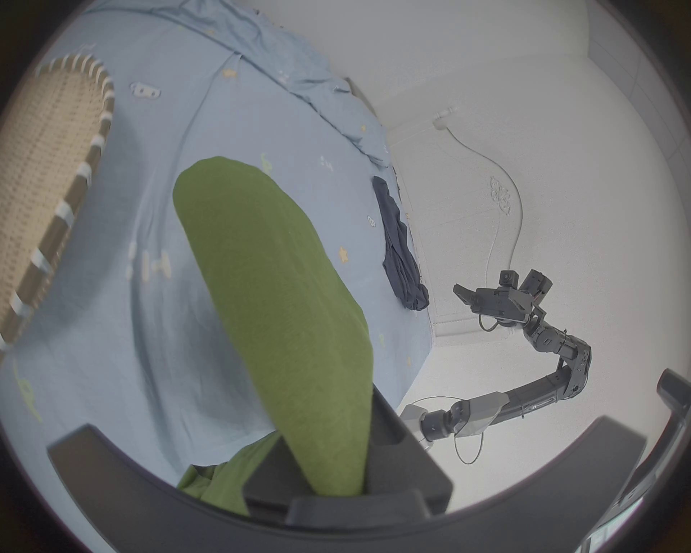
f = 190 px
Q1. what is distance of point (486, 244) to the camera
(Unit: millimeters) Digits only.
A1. 818

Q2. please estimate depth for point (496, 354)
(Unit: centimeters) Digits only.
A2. 75.6

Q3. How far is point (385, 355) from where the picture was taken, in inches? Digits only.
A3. 18.0

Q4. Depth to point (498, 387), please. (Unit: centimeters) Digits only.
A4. 72.2

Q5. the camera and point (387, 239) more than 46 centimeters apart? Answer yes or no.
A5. Yes

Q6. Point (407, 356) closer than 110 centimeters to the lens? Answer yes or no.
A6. Yes

